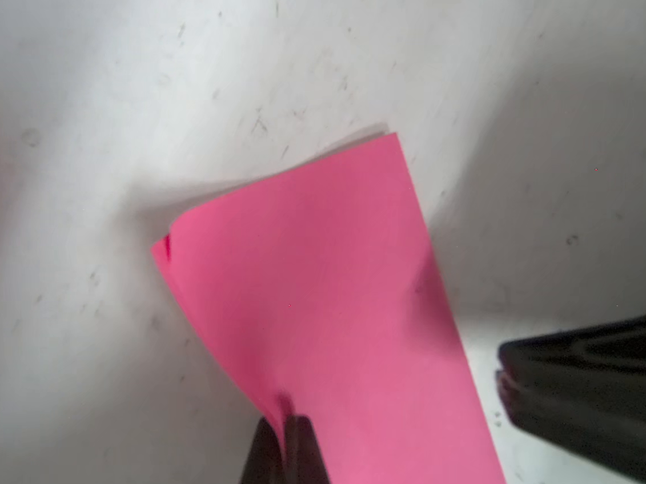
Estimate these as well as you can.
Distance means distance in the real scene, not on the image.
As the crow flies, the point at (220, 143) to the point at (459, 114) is 5.8 cm.
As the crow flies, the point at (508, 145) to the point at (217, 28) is 7.5 cm.
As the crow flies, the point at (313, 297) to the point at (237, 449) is 3.8 cm.
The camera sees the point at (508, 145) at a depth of 9.9 cm.
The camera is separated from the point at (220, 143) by 8.4 cm.
